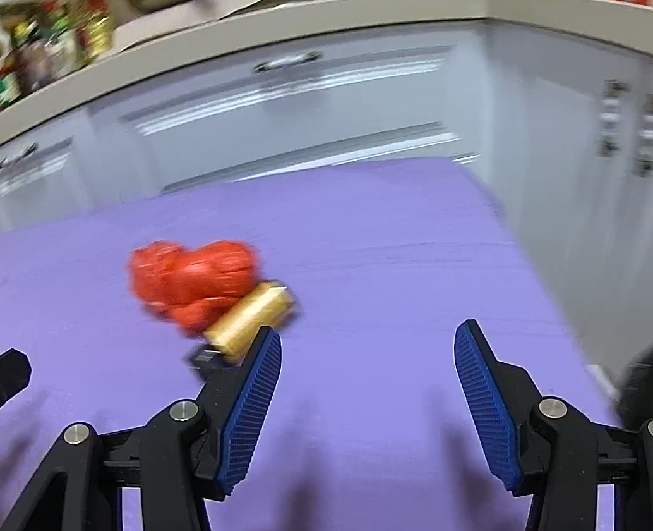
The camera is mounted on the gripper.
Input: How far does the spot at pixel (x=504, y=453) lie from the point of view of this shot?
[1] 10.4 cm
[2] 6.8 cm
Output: [2]
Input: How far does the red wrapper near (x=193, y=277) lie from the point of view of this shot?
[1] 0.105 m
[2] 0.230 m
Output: [2]
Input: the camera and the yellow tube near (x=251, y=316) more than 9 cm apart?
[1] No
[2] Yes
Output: [2]
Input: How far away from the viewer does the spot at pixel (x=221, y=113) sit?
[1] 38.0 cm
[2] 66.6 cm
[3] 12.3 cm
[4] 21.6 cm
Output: [2]
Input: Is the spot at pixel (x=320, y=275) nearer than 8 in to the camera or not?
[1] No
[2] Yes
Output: [1]
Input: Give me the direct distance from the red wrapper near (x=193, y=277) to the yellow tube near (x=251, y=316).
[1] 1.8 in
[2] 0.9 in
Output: [1]
